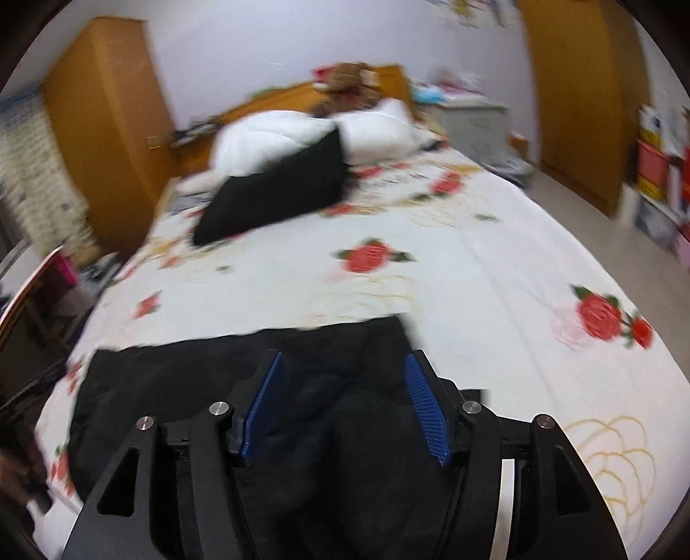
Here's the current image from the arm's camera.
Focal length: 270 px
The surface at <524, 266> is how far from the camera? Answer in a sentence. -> The camera is separated from the surface at <524, 266> by 34.8 cm.
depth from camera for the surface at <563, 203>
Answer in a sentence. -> Along the camera's viewing axis, the surface at <563, 203> is 110.7 cm out.
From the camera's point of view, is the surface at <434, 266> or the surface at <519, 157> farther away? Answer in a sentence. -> For the surface at <519, 157> versus the surface at <434, 266>, the deeper object is the surface at <519, 157>.
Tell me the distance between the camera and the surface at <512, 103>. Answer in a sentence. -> Seen from the camera, the surface at <512, 103> lies at a depth of 119.3 cm.
